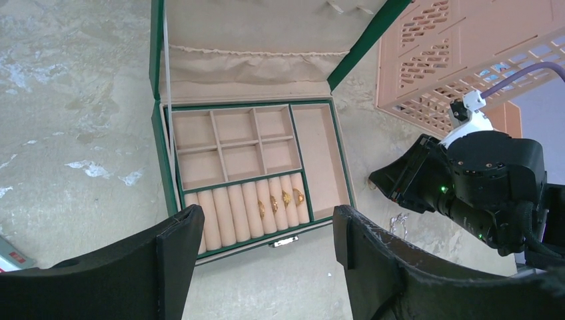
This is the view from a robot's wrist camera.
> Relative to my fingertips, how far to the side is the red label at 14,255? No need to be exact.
Left by 23cm.
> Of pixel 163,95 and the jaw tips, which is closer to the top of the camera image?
Pixel 163,95.
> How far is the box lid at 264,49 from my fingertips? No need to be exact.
21cm.
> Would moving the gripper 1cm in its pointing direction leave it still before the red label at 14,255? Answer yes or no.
Yes.
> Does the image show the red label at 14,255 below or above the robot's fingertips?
Below.
